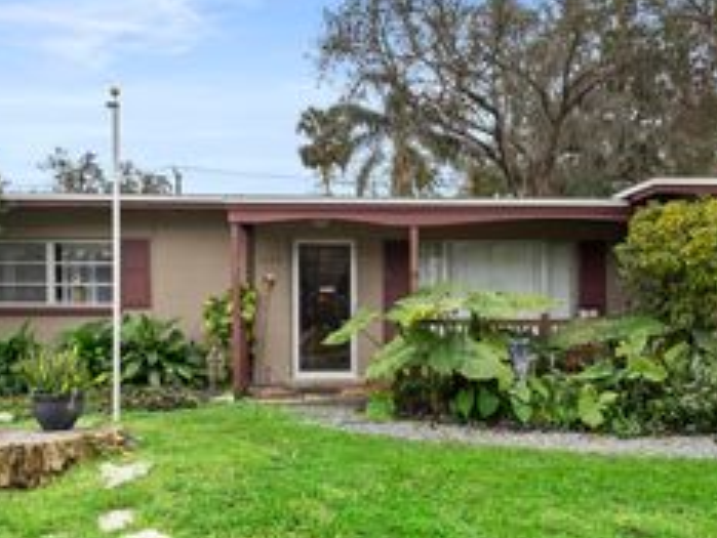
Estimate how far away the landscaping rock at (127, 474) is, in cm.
477.7
